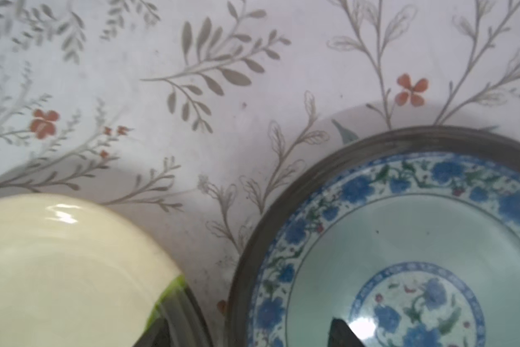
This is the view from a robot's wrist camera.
Question: Which direction, right or left, would a camera pan that heads away from the round cream dinner plate at (28, 295)?
Answer: Right

Question: If the camera pans right, does the round cream dinner plate at (28, 295) leave the frame later or earlier than whatever is at the centre right now?
Answer: Earlier

